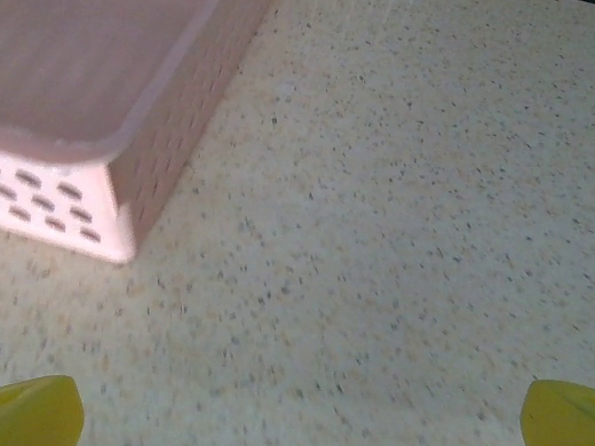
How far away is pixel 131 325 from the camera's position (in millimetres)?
182

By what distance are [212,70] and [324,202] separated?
8.7 cm

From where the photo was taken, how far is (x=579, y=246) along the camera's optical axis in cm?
25.4

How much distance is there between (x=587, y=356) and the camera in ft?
0.702

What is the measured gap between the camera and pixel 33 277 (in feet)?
0.612

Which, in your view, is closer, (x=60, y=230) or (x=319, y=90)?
(x=60, y=230)

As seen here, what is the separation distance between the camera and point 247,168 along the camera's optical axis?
241mm

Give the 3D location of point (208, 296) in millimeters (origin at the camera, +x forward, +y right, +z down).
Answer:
(196, -39, 33)

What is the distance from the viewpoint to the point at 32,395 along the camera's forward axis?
0.259ft

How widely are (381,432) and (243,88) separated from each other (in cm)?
20.6

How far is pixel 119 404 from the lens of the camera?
0.165 meters

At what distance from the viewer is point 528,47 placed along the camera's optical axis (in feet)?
1.201

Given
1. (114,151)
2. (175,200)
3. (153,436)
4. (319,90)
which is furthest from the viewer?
(319,90)

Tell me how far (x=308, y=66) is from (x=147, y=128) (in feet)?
0.571

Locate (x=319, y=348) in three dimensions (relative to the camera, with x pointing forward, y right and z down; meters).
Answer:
(0.192, 0.010, 0.054)

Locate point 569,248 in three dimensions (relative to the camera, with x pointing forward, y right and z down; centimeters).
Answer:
(25.1, 15.4, 1.5)

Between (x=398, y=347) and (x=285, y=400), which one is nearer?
(x=285, y=400)

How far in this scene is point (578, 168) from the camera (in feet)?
0.960

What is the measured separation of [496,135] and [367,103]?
0.088 meters

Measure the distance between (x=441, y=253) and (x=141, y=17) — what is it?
0.242 m

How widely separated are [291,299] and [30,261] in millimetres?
115

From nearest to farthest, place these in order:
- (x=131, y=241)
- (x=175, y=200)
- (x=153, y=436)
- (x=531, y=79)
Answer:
(x=153, y=436)
(x=131, y=241)
(x=175, y=200)
(x=531, y=79)

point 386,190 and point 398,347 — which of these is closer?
point 398,347
